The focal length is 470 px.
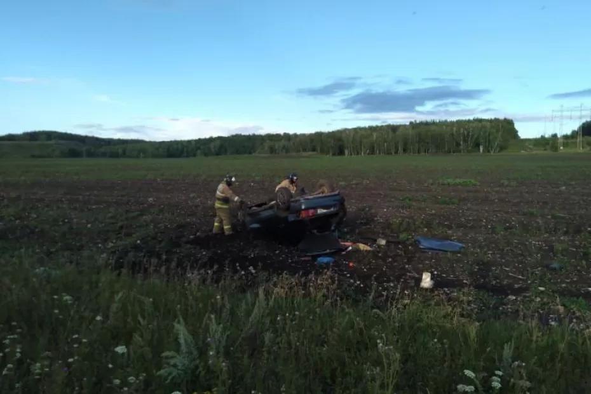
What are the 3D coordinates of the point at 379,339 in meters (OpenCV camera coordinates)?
(0.72, 1.23, 4.07)

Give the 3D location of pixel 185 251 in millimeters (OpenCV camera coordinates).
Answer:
(-2472, 1232, 10539)

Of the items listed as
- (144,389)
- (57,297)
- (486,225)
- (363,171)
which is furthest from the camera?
(363,171)

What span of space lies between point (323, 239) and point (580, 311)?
5.02m

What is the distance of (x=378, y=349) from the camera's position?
3.83 metres

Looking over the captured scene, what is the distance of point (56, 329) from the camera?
4.14 metres

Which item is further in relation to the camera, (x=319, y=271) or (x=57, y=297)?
(x=319, y=271)

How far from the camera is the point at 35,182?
3117cm

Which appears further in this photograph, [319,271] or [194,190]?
[194,190]

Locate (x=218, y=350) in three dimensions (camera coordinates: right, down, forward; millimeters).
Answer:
(-604, 1201, 3680)

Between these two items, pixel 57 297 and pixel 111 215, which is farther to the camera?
pixel 111 215

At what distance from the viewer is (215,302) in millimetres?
5109

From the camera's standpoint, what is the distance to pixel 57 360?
138 inches

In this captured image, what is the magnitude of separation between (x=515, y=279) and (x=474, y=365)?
5.28 meters

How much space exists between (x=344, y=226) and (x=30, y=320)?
9701 mm

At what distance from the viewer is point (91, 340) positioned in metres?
3.82

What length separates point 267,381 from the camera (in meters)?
3.36

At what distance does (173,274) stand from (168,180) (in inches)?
1023

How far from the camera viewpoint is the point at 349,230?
12.8 metres

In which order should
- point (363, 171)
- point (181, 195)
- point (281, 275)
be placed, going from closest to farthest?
point (281, 275)
point (181, 195)
point (363, 171)

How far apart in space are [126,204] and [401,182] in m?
17.8

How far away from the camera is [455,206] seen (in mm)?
17297

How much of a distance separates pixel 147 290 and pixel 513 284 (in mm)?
6085
